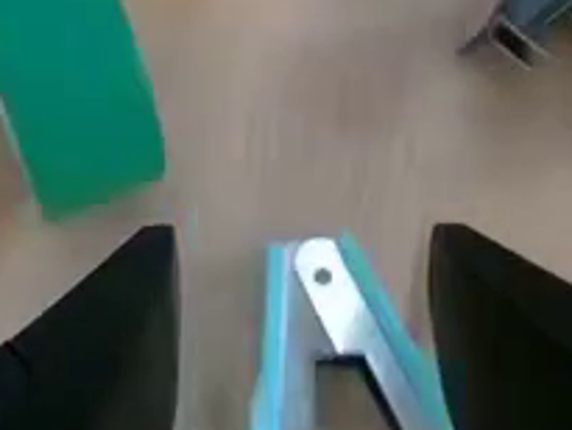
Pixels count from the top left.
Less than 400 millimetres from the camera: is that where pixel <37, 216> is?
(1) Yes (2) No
1
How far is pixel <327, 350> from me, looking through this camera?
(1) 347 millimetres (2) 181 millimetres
2
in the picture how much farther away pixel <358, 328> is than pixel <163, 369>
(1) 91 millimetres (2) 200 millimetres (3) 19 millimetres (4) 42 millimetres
1
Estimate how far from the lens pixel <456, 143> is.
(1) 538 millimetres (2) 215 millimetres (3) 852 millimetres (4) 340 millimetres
2
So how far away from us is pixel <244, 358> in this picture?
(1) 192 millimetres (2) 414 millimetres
1
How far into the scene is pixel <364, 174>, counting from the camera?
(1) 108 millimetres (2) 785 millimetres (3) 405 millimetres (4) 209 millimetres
4
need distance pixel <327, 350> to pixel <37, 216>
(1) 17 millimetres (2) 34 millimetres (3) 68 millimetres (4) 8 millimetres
3
